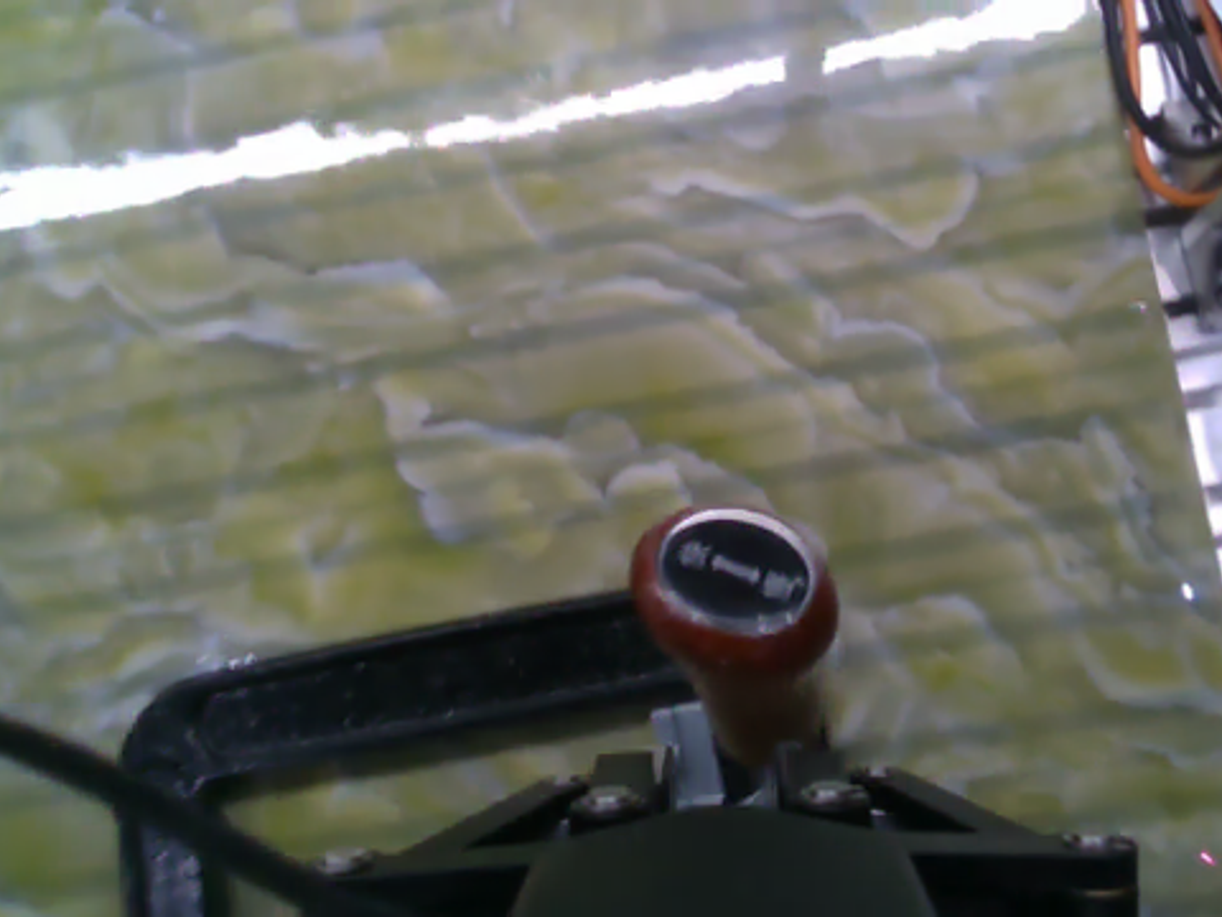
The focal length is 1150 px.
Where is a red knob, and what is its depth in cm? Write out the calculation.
Pixel: (729, 576)
Endpoints: (682, 668), (828, 576)
Size in the image = √((828 − 682)² + (668 − 576)²) = 173 px
Physical size ≈ 4.2 cm
Distance from the camera = focal length × physical size ÷ size in the image = 1150 × 4.2 ÷ 173 = 27.9 cm
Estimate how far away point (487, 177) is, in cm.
51.0
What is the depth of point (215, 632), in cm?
49.8
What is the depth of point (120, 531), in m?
0.506
